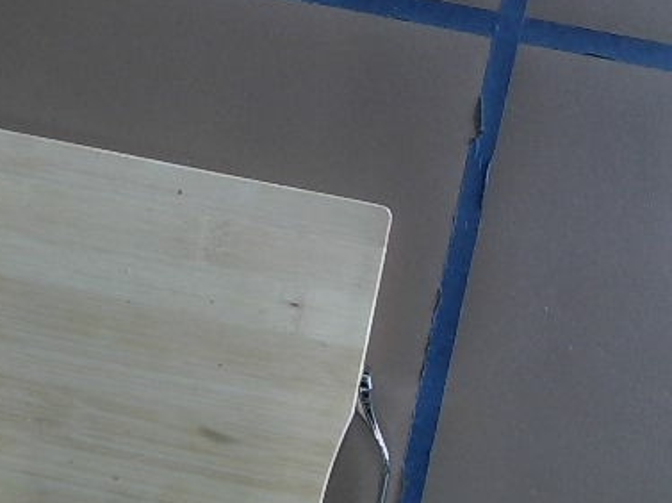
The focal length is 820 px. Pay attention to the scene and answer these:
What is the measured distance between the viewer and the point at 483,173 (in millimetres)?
333

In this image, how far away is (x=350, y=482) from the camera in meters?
0.331

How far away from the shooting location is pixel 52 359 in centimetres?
32.3

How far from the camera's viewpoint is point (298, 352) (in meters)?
0.323

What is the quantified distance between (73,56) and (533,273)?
206mm

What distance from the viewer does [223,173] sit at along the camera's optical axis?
33.4 cm

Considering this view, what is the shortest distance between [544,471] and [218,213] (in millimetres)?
167

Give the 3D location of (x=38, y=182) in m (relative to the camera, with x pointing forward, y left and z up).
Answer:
(0.325, 0.117, 0.027)

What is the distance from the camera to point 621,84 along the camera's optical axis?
0.332m

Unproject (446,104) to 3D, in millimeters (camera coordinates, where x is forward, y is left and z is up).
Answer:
(333, -44, 59)

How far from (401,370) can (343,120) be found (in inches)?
4.08

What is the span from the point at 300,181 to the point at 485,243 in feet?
0.259

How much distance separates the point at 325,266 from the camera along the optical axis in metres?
0.323

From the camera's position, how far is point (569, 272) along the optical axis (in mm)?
332

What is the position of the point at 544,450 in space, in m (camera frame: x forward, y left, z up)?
(0.332, -0.084, -0.081)

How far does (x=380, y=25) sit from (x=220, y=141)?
80 millimetres

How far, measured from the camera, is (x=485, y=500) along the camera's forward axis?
332mm

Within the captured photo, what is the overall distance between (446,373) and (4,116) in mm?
207
